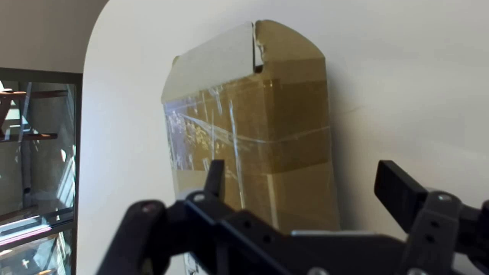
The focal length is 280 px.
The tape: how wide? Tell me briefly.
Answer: Probably around 5.9 cm.
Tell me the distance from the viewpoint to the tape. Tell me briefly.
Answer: Its depth is about 18.1 cm.
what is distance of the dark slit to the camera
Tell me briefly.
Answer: Roughly 17.1 cm from the viewpoint.
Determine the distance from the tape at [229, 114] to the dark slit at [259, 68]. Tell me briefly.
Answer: Roughly 3.4 cm in a straight line.
